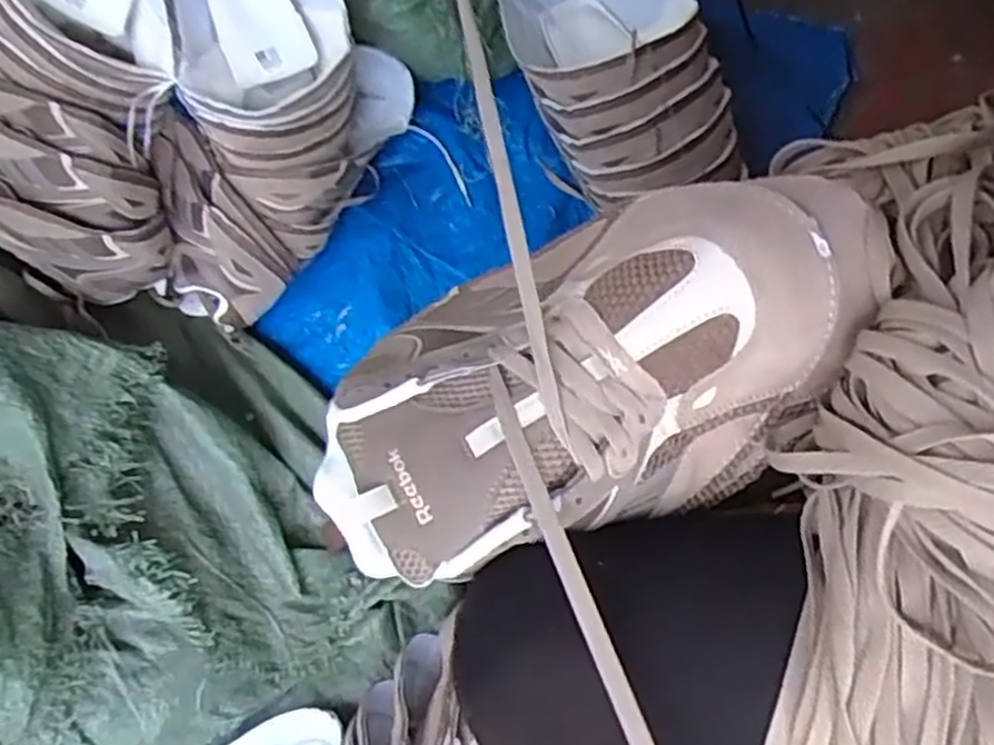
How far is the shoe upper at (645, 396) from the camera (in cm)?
33.5
